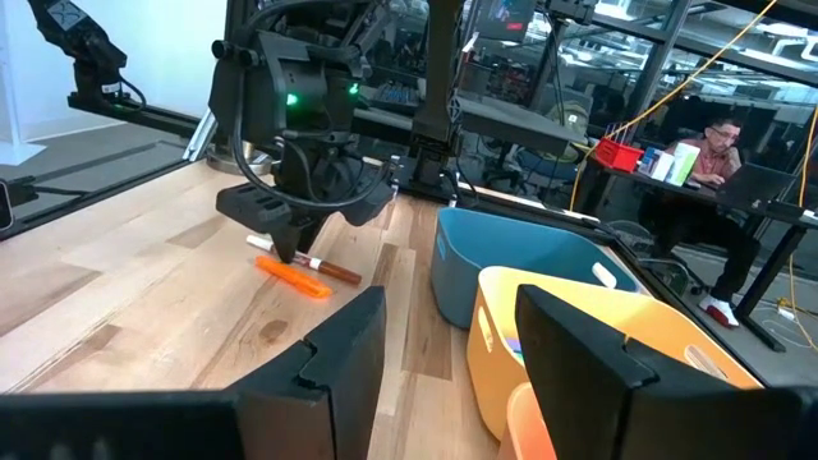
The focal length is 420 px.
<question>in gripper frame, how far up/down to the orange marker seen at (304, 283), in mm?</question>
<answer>Down: 132 mm</answer>
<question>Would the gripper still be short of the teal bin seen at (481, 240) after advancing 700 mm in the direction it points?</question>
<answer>No</answer>
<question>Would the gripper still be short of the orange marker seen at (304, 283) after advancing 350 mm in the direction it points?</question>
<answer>No</answer>
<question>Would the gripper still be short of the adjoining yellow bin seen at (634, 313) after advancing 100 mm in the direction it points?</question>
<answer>Yes</answer>
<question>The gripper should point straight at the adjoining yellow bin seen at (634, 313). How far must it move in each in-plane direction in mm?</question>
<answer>Right: 200 mm, down: 154 mm</answer>
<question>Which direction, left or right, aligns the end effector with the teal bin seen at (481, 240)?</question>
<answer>Right</answer>
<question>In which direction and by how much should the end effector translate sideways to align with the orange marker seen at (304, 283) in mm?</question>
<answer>Left: 114 mm</answer>
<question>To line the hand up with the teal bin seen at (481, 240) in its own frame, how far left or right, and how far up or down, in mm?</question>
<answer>Right: 74 mm, down: 133 mm</answer>
